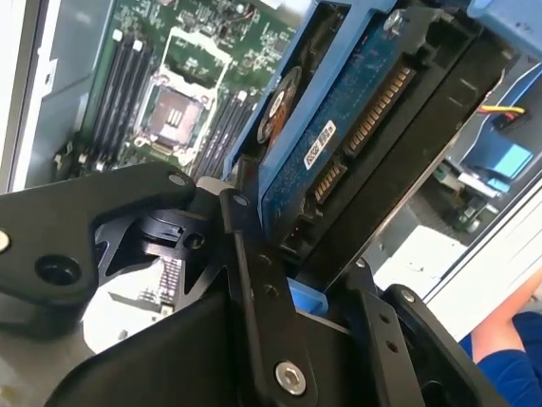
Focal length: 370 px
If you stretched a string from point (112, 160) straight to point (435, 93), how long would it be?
About 0.438 m

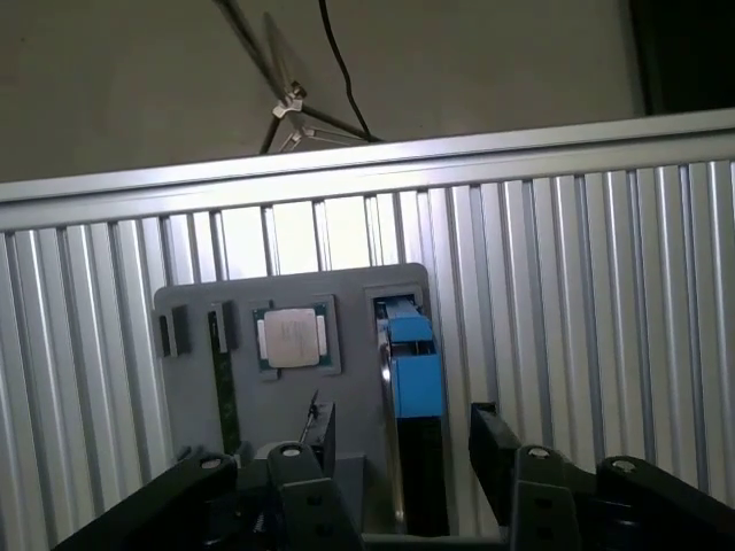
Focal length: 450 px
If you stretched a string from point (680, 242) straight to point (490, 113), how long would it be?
About 0.857 m

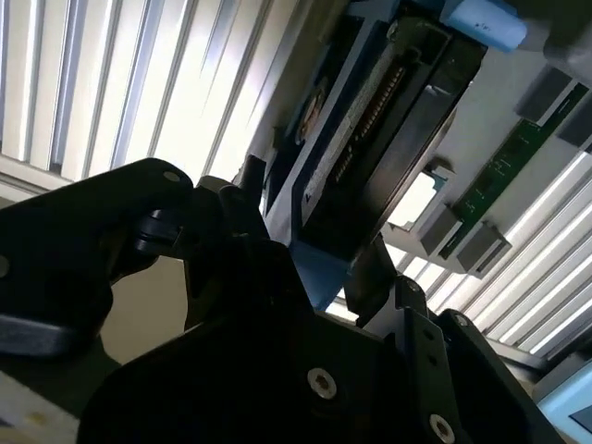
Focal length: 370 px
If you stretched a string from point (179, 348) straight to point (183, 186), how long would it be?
About 0.049 m

